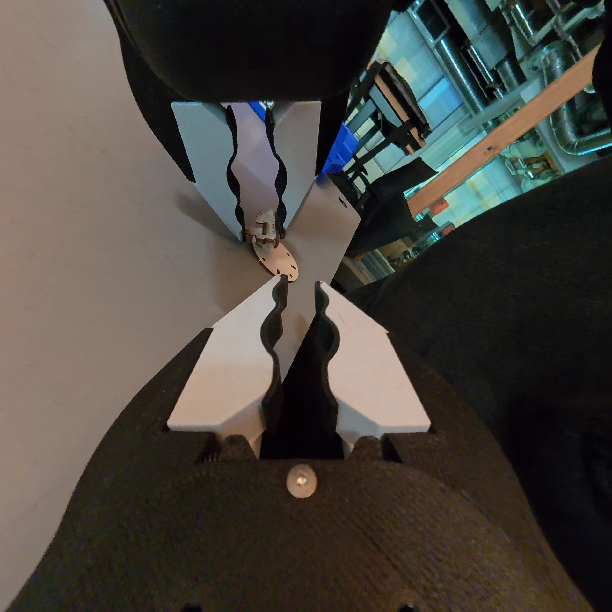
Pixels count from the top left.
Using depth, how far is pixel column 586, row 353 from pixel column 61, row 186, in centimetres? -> Just about 26.0 cm.
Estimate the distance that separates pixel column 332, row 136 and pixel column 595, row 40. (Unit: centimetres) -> About 450.1 cm, straight-line.
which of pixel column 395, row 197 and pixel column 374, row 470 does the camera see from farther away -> Farther: pixel column 395, row 197
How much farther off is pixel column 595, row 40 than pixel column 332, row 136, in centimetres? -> Depth difference is 239.7 cm.
